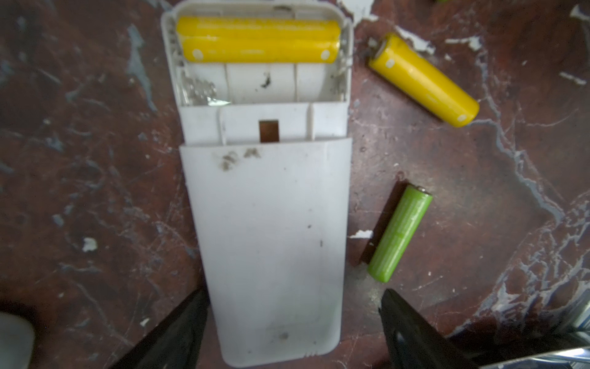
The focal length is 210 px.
Query: If the photo were a map with north at the top, would the green battery at (410, 210) be south of the yellow battery at (402, 67)? Format: JSON
Result: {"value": "yes"}
Query: Would pulling the green battery at (410, 210) to the left bring it closer to the centre of the photo? Format: JSON
Result: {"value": "yes"}
